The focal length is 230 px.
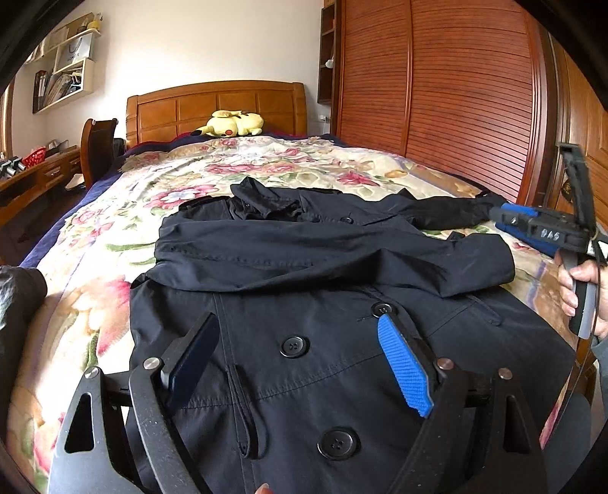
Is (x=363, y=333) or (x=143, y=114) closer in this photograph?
(x=363, y=333)

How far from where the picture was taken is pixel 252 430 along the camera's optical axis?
122 mm

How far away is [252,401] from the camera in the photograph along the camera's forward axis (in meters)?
0.14

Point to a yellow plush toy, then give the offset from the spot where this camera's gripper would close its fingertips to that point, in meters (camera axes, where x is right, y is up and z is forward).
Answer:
(232, 124), offset (-0.429, 0.899, 1.202)

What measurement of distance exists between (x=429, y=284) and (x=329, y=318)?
0.415ft

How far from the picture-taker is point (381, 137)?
118.0 centimetres

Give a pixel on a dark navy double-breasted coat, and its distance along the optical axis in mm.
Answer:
[304,251], 315 mm

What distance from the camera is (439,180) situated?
0.67 m

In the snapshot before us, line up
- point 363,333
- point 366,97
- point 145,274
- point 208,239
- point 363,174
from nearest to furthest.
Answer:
1. point 363,333
2. point 145,274
3. point 208,239
4. point 363,174
5. point 366,97

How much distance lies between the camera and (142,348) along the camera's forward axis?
0.17 meters

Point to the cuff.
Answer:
(490, 266)

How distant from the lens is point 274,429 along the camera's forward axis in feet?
0.40

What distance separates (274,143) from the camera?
1.31 metres

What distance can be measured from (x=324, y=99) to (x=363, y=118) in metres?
0.66

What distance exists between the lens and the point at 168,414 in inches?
1.95

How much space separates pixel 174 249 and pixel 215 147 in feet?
3.84

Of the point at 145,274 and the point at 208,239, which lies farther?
the point at 208,239

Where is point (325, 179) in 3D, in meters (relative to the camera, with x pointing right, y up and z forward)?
(0.083, 0.231, 0.685)

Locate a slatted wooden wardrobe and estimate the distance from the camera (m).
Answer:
(456,95), 0.655 m

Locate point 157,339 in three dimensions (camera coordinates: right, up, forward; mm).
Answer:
(-126, -76, 176)

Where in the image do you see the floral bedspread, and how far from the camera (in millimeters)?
[114,236], 368 millimeters

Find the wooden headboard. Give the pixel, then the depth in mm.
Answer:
[217, 103], 1394 mm

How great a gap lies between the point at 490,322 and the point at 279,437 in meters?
0.24
